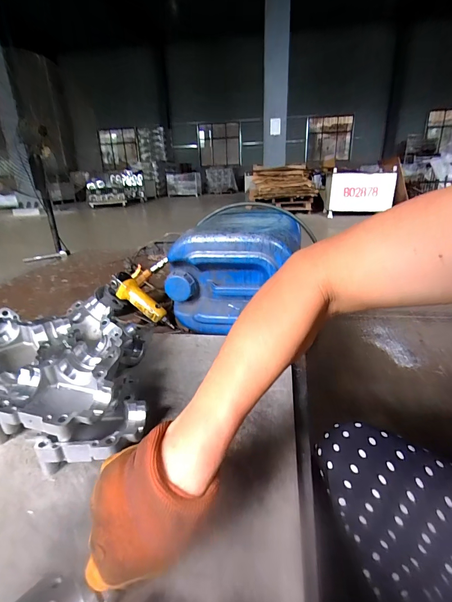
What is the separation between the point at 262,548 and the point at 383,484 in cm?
15.4

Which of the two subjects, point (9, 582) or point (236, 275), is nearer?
point (9, 582)

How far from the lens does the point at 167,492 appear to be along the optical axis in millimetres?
220

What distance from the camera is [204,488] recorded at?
23.1 centimetres

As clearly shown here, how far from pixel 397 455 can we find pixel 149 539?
0.295 metres

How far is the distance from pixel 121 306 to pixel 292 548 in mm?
641

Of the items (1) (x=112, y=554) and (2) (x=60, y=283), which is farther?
(2) (x=60, y=283)

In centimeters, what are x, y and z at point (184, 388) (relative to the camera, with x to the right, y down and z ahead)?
(-6.9, 14.7, 53.5)

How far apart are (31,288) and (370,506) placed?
108.2 centimetres

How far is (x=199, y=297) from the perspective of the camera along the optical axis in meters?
0.725

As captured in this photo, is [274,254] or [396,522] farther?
[274,254]

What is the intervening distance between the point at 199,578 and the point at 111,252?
4.731 feet

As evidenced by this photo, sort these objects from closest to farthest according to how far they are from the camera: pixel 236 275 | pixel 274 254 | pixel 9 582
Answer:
pixel 9 582 → pixel 274 254 → pixel 236 275

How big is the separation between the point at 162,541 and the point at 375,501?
0.827ft

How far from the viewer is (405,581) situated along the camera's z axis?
352 millimetres

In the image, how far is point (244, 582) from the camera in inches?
11.13

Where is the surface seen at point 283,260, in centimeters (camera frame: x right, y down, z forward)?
(11.3, -8.0, 63.2)

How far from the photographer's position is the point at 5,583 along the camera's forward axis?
28.9cm

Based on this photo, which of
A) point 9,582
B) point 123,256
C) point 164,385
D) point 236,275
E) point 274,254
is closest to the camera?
point 9,582

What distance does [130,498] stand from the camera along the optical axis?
0.240 m

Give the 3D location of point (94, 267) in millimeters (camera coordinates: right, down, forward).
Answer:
(-535, -136, 1299)

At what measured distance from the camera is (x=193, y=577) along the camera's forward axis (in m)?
0.284

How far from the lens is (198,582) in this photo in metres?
0.281
